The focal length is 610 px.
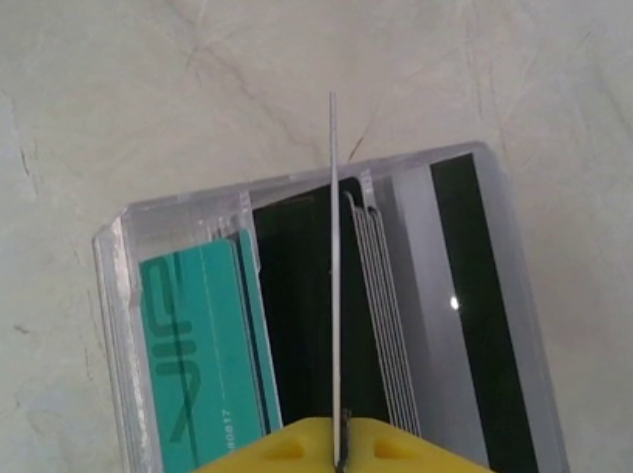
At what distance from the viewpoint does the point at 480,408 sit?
15.6 cm

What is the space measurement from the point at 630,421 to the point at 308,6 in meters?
0.197

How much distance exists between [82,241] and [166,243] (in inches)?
1.10

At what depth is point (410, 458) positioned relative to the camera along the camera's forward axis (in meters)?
0.077

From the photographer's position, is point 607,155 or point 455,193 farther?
point 607,155

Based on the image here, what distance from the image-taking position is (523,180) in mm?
230

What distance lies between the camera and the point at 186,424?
0.583 feet

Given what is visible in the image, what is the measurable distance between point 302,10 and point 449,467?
0.194 m

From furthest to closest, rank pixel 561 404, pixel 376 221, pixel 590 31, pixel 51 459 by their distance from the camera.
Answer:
pixel 590 31, pixel 561 404, pixel 51 459, pixel 376 221

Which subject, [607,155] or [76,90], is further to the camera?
[607,155]

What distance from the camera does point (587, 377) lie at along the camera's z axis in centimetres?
22.3

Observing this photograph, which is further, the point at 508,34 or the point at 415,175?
the point at 508,34

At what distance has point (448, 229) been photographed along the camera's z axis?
0.526ft

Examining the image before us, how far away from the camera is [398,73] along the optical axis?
230mm

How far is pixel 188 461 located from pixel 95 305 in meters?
0.063

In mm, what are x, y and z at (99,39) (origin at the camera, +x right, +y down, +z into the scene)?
(-78, -71, 218)

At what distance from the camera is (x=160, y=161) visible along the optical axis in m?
0.215

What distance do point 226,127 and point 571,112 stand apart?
0.442 feet

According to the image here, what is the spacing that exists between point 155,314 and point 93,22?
0.365 feet

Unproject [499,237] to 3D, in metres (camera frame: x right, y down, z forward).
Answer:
(0.048, 0.000, 0.157)

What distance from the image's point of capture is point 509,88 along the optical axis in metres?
0.234

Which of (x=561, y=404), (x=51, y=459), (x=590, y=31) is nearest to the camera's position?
(x=51, y=459)

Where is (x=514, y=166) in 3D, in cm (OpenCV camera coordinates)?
(7.6, -2.7, 23.1)
